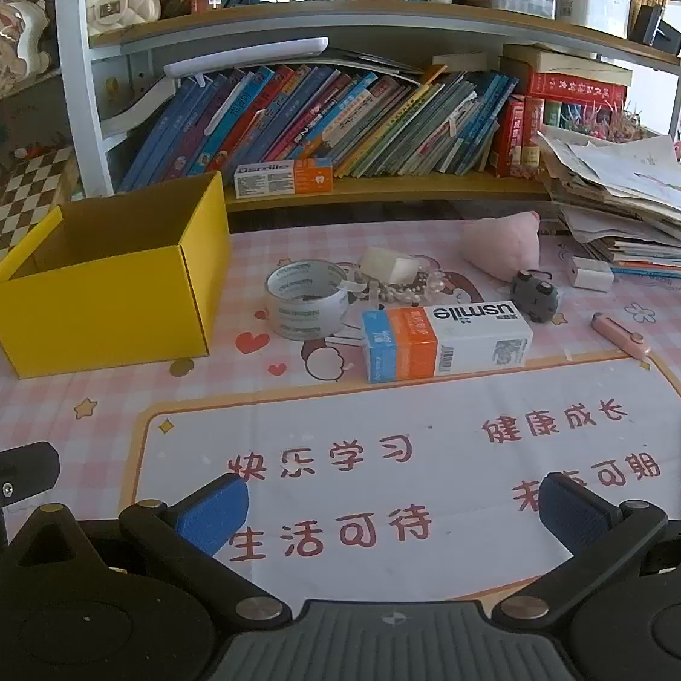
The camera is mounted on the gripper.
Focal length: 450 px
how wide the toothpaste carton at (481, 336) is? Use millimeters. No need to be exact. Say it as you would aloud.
Sixty-two millimetres
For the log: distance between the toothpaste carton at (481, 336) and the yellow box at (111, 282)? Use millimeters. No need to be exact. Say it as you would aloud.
Three hundred twenty-six millimetres
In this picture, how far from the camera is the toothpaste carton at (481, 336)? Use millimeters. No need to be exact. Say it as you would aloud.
Three hundred seventy-eight millimetres
